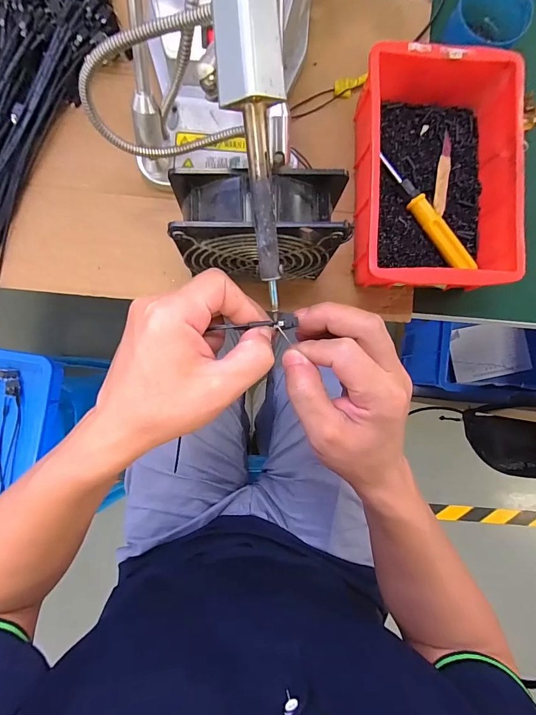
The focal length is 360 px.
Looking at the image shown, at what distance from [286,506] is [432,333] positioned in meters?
0.555

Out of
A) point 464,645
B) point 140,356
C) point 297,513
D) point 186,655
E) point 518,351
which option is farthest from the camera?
point 518,351

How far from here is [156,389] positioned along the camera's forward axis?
0.672 ft

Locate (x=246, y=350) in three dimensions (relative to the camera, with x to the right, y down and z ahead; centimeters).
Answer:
(-1.3, -0.3, 21.9)

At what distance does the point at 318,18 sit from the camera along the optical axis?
0.371 meters

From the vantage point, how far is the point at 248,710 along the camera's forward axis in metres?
0.213

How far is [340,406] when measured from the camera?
9.73 inches

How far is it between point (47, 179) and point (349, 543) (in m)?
0.532

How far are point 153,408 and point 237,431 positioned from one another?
33.7 centimetres

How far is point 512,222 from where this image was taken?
31.2 cm

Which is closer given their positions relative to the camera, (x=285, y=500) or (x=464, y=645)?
(x=464, y=645)

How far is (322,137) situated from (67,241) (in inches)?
10.59

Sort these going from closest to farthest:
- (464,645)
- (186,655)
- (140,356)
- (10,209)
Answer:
(140,356) < (186,655) < (464,645) < (10,209)

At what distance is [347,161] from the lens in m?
0.363

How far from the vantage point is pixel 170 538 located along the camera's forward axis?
449 mm

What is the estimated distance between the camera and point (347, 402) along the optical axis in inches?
9.69

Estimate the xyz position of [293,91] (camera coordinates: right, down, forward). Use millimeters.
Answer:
(25, -260, 366)

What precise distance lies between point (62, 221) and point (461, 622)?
1.689ft

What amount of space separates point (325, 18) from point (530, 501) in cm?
133.6

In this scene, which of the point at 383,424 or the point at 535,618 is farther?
the point at 535,618

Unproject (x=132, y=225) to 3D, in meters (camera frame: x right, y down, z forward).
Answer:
(-0.132, -0.127, 0.354)

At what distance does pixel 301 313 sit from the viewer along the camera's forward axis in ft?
0.821

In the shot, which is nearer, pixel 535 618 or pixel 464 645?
pixel 464 645
